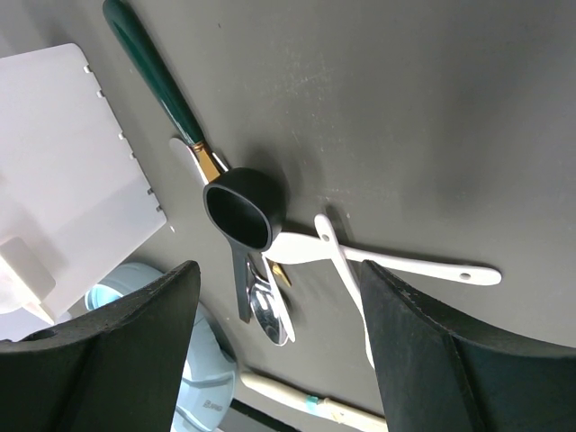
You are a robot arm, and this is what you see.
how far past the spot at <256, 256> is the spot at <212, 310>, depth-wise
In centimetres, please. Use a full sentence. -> The distance from the camera to the spot at <212, 310> exceeds that to the spot at <256, 256> by 9.9 centimeters.
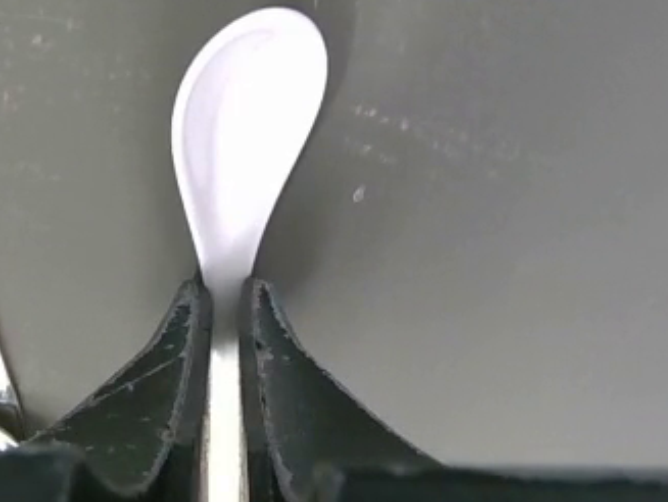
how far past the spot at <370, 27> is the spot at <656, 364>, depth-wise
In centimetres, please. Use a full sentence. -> The distance from the camera to the spot at <656, 364> exceeds that to the spot at <370, 27> by 4.7 centimeters.
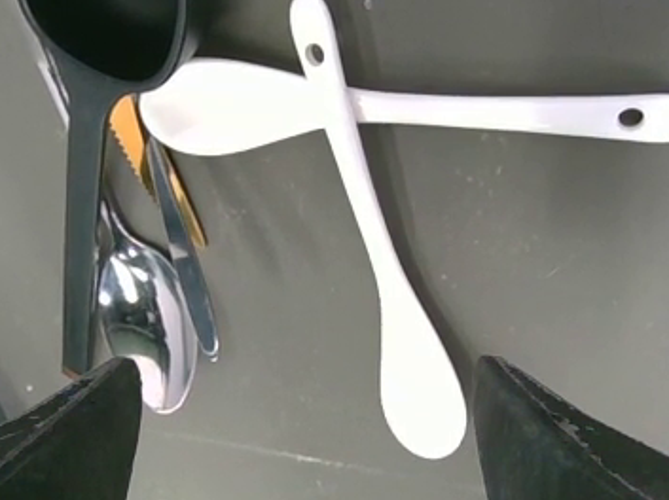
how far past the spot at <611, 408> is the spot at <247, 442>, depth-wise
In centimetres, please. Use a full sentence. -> The distance from the camera to the spot at <247, 442> exceeds that to the spot at <611, 408> by 5.9 centimeters.
